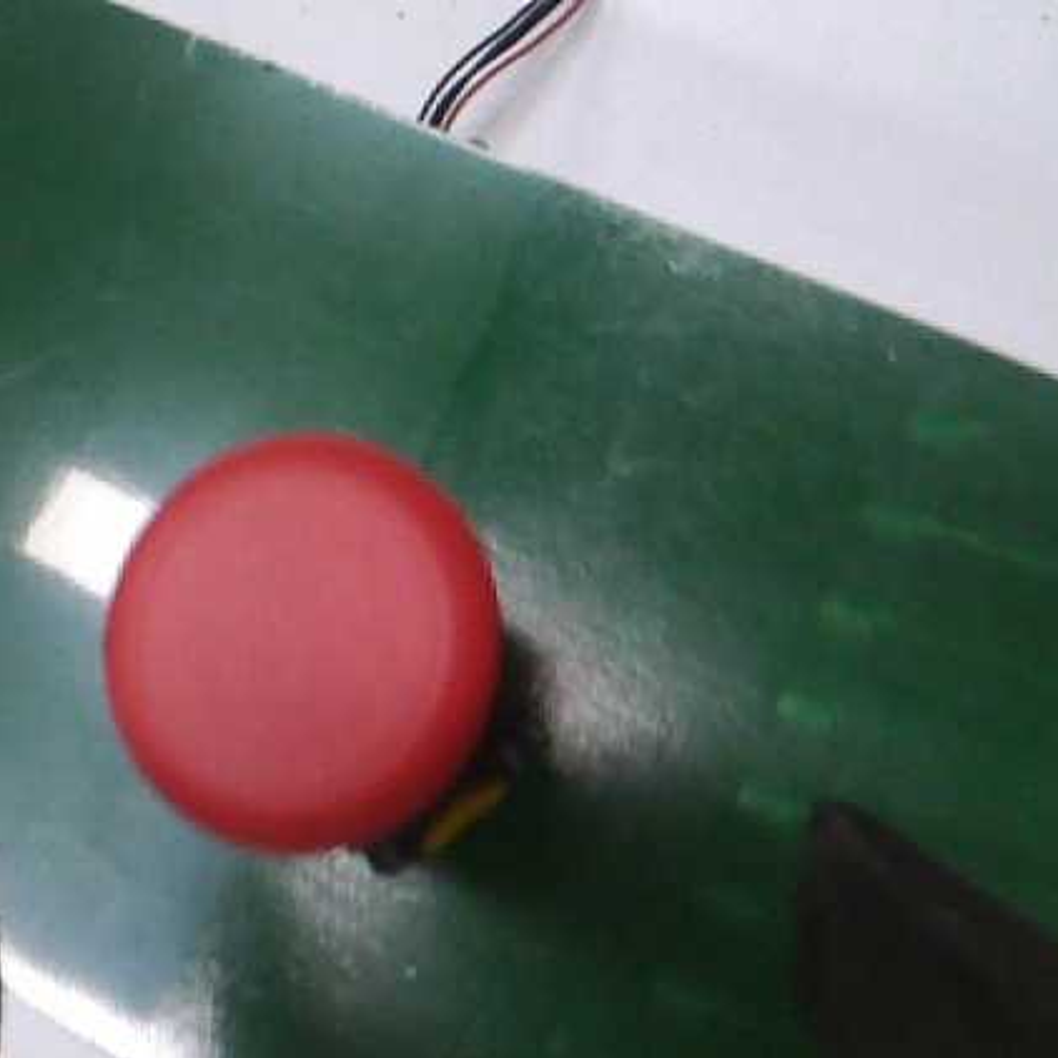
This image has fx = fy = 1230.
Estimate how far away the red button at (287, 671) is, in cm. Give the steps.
Actual size ≈ 4.0 cm
Edges: (191, 816), (420, 474)
Size in pixels = √((420 − 191)² + (816 − 474)²) = 412 px
Depth = focal length × actual size / size in pixels = 1230 × 4.0 / 412 = 11.9 cm
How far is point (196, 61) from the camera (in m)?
0.212
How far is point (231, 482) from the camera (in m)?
0.124
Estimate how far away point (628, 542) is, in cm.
18.7
